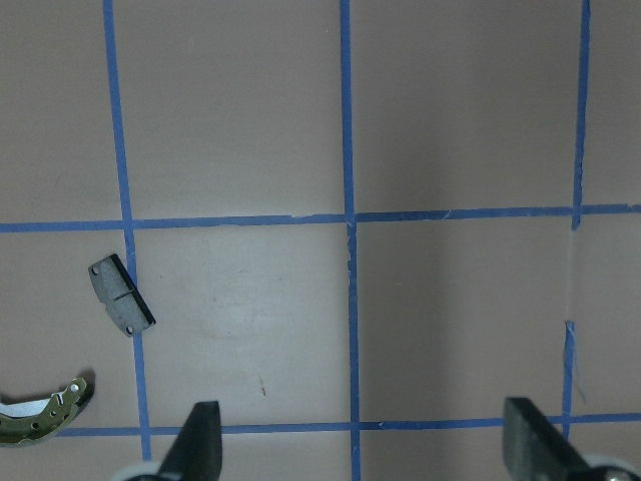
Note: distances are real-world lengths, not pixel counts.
Euclidean the spot at pixel (569, 94)–the spot at pixel (376, 111): 0.201m
the spot at pixel (355, 287) distance from viewpoint: 0.511m
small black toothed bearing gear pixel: no small black toothed bearing gear visible
block in frame: 1
